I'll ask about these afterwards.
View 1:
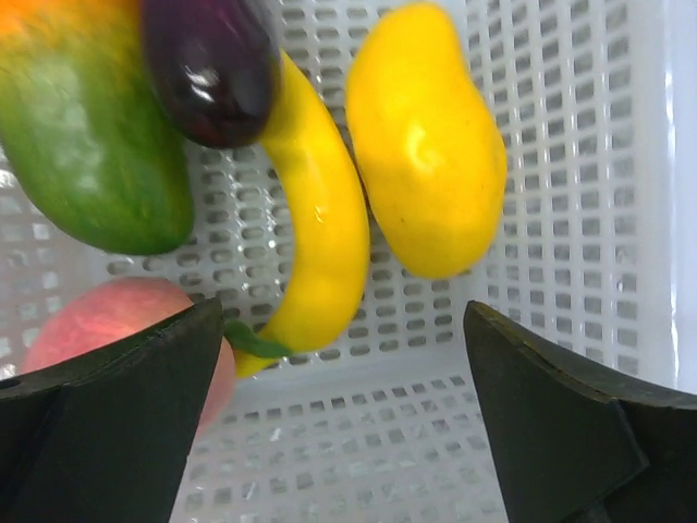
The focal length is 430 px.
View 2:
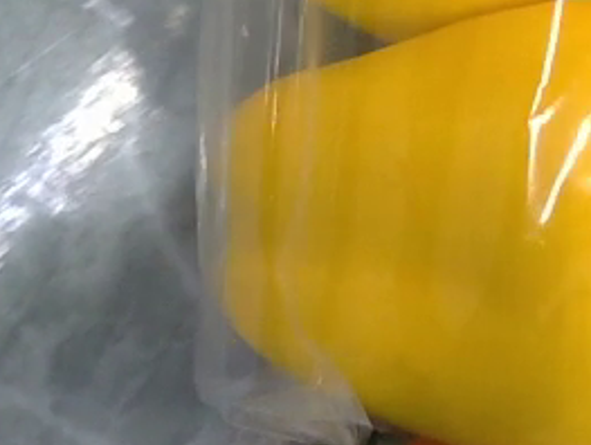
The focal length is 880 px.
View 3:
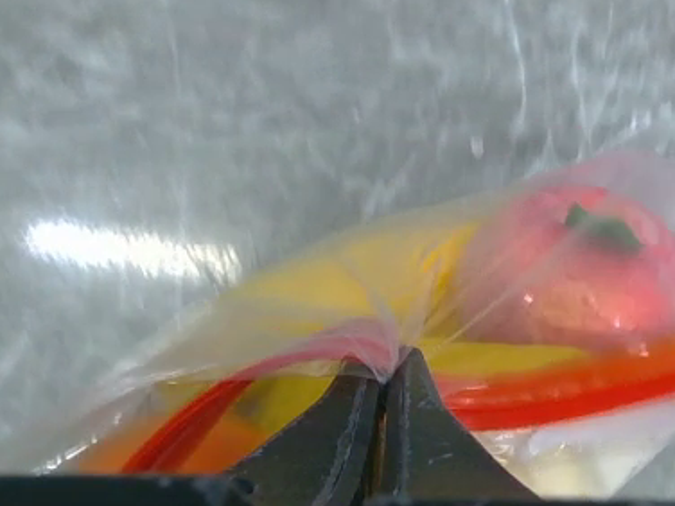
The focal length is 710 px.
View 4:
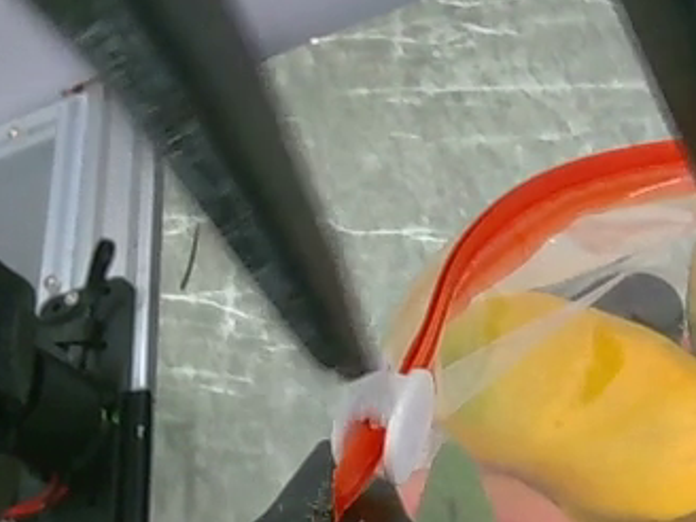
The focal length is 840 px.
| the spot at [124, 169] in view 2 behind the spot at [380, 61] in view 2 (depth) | 1.3 inches |
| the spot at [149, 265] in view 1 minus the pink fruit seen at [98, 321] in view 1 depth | 2.5 inches |
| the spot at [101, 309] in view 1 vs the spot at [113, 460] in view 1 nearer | The spot at [113, 460] in view 1 |
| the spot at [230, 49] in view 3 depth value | 13.3 inches |
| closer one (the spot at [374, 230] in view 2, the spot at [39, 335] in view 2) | The spot at [374, 230] in view 2 |
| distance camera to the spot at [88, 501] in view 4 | 18.3 inches |
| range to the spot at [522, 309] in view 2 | 5.0 inches |
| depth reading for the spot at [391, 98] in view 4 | 21.4 inches |
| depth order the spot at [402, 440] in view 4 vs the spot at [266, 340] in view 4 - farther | The spot at [266, 340] in view 4 |
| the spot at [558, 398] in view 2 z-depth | 5.0 inches |
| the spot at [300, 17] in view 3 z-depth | 13.6 inches |
